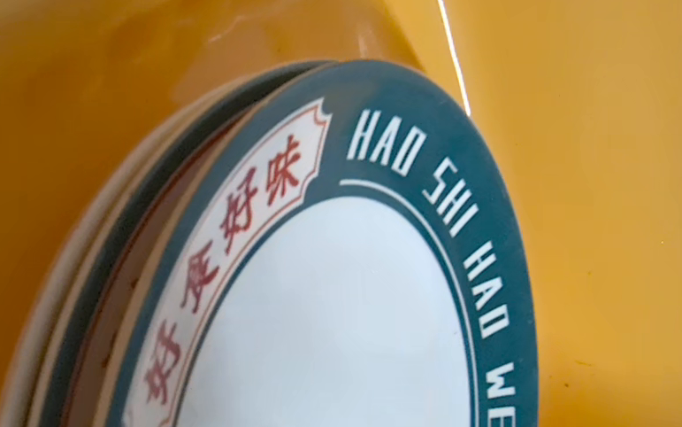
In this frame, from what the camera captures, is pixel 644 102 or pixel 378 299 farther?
pixel 644 102

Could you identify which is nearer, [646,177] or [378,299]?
[378,299]

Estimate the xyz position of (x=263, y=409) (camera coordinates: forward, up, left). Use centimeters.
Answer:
(12.9, -4.1, 1.7)

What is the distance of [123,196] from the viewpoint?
91mm

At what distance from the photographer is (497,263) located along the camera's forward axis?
0.609ft

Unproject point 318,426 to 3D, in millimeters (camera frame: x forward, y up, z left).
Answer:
(143, -48, 6)

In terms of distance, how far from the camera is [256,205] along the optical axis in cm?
11.3

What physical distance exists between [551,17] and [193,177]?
0.462 ft

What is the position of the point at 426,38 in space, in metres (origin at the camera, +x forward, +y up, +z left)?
(0.205, 0.048, -0.023)

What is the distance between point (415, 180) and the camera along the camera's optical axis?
0.16m

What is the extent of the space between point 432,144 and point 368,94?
2.9 cm

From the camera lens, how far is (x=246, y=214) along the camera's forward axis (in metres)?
0.11

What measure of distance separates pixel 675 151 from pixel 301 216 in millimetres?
138

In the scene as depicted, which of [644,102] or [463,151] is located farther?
[644,102]

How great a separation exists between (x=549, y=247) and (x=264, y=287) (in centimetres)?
14.5

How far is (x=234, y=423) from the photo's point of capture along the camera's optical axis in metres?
0.12

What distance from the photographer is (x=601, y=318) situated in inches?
9.82

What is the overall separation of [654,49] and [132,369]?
178mm

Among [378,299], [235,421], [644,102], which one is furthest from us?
[644,102]

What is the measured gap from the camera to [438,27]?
20.7cm

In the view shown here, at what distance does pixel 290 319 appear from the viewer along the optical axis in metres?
0.13

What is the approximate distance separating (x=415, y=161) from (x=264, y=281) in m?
0.05

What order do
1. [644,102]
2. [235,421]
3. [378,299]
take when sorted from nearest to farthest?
1. [235,421]
2. [378,299]
3. [644,102]
